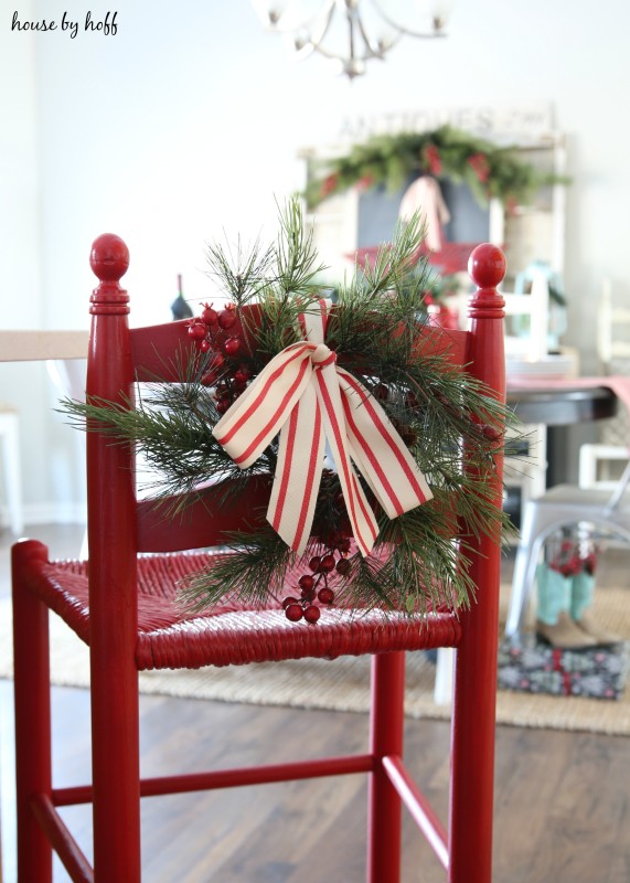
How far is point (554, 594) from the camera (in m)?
2.502
